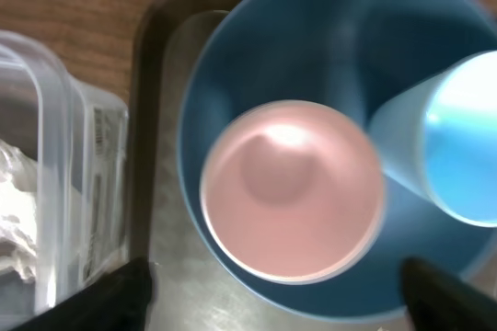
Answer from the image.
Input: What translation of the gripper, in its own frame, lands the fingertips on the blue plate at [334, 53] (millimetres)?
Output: right 41 millimetres, then up 51 millimetres, then forward 146 millimetres
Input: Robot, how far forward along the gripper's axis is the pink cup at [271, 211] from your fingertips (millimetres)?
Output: ~41 millimetres
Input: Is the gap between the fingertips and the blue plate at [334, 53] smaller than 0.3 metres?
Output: yes
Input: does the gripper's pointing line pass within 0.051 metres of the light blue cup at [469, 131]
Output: no
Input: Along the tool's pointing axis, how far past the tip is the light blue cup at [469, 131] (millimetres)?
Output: ~92 millimetres
